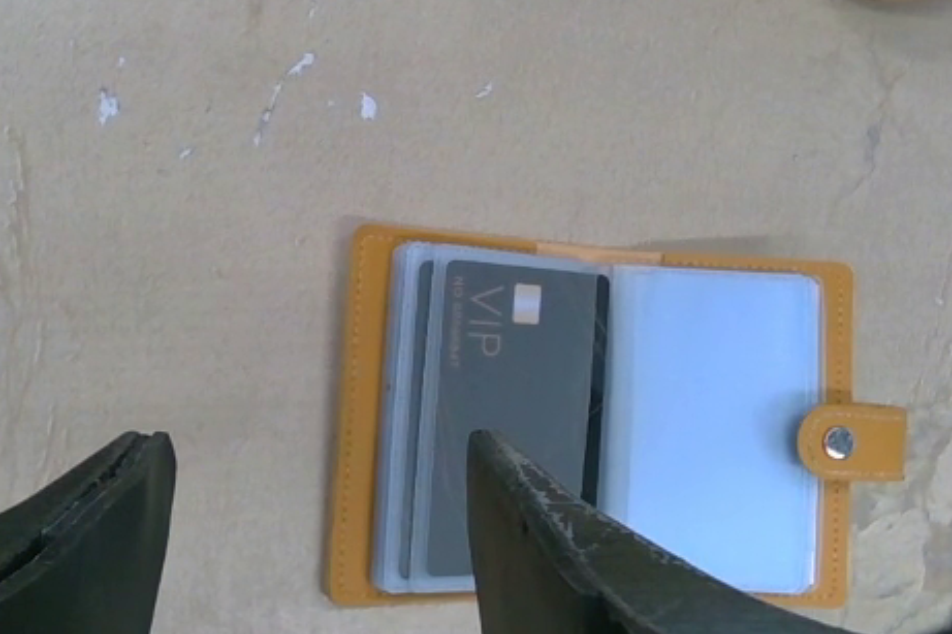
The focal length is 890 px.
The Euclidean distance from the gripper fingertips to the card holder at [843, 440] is 18 cm.
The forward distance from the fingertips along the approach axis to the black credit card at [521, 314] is 8 cm.
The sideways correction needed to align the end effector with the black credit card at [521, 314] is 5 cm right.
